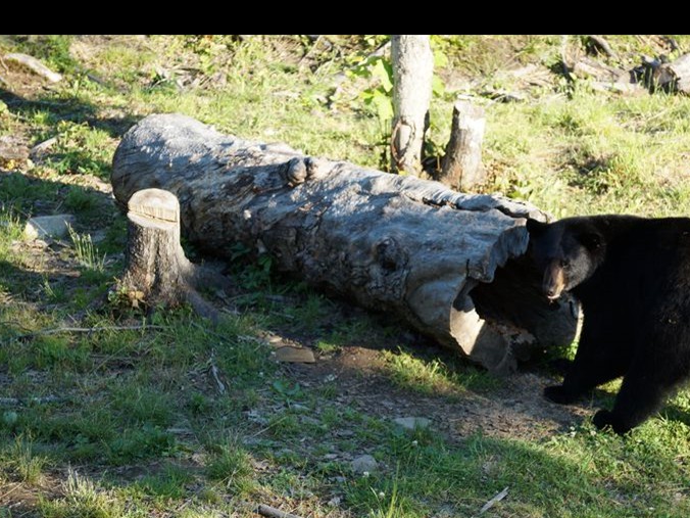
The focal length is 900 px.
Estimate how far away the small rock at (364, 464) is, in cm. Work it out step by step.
Edges: (351, 463), (378, 463)
Actual size ≈ 15.5 cm
Apparent size = 378 - 351 = 27 px
Distance = focal length · actual size / apparent size = 900 · 15.5 / 27 = 516.7 cm
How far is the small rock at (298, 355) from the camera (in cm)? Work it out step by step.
Edges: (274, 353), (315, 356)
Actual size ≈ 29.0 cm
Apparent size = √((315 - 274)² + (356 - 353)²) = 41 px
Distance = focal length · actual size / apparent size = 900 · 29.0 / 41 = 636.6 cm
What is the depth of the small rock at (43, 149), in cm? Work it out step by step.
Edges: (29, 158), (57, 136)
Actual size ≈ 39.5 cm
Apparent size = √((57 - 29)² + (158 - 136)²) = 36 px
Distance = focal length · actual size / apparent size = 900 · 39.5 / 36 = 987.5 cm
